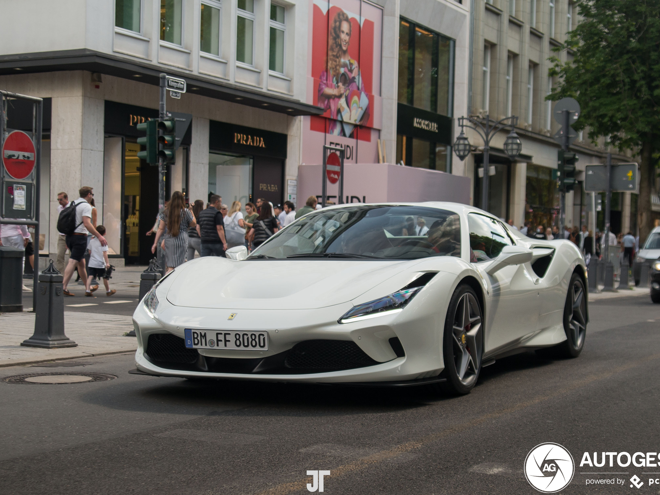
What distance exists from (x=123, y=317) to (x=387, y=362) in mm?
7229

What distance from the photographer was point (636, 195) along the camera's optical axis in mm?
57975

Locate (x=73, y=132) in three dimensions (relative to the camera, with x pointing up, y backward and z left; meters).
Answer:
(2.71, -20.15, 6.06)

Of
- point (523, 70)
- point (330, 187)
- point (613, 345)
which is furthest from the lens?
point (523, 70)

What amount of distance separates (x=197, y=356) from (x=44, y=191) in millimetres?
16987

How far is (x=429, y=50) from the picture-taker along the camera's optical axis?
115 feet

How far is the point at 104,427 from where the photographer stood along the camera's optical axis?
4694 millimetres

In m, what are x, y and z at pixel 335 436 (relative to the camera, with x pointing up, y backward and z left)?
(-0.99, -4.49, -0.03)

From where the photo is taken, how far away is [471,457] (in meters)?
4.12

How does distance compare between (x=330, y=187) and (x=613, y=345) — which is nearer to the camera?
(x=613, y=345)

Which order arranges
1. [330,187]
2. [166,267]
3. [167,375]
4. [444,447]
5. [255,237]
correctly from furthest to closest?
[330,187] > [255,237] > [166,267] > [167,375] > [444,447]

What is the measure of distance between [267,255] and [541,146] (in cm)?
4037

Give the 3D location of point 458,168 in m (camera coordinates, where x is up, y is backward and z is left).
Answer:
(3.42, -37.33, -5.60)

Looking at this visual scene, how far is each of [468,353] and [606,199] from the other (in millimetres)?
17956

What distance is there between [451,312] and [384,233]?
103 cm

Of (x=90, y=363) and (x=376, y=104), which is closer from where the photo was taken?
(x=90, y=363)

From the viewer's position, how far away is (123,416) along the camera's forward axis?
4.97 m

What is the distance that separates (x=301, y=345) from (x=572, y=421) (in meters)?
1.65

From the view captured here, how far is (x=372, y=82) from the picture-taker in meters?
30.9

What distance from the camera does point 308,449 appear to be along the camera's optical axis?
13.7ft

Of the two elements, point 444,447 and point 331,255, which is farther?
point 331,255

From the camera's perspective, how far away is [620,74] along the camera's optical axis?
1209 inches

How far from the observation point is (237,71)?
24294mm
